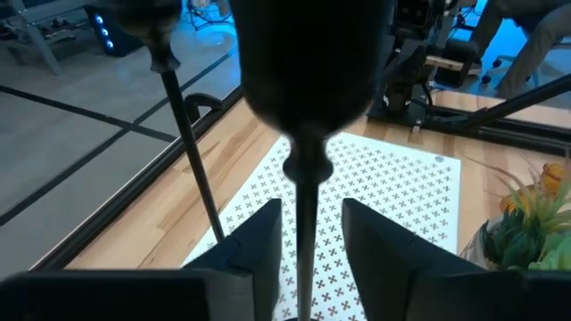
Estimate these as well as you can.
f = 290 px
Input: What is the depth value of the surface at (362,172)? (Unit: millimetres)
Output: 349
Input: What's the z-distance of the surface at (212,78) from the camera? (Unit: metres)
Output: 2.895
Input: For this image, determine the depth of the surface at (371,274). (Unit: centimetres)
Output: 7.9
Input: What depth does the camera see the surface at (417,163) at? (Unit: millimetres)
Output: 353
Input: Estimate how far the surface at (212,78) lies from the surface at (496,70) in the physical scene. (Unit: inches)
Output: 106.4
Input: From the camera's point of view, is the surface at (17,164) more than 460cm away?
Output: no
